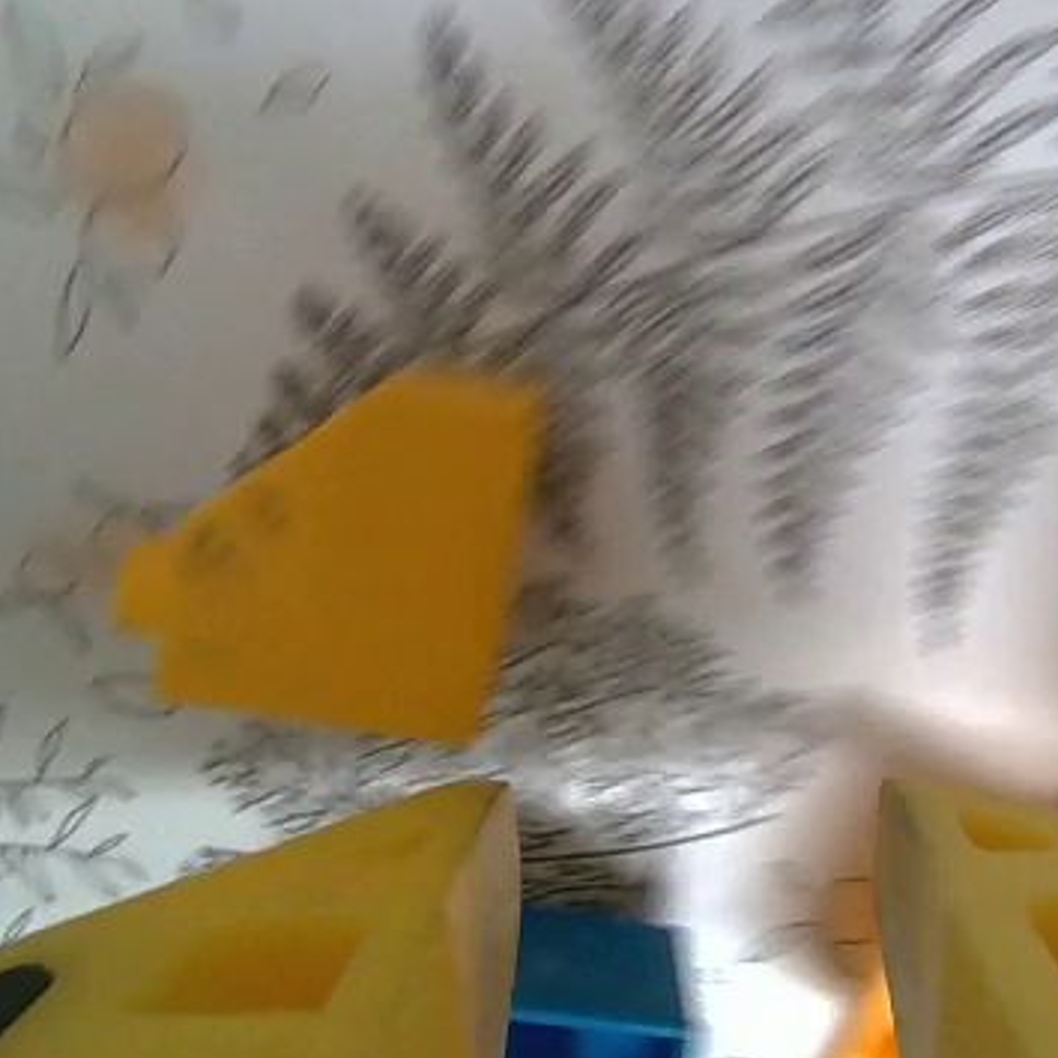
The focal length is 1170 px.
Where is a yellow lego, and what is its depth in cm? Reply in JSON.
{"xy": [339, 596], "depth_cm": 9.9}
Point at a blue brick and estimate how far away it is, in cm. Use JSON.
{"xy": [623, 1002], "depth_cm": 11.9}
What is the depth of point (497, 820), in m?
0.09
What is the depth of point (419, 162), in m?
0.13
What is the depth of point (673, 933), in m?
0.14
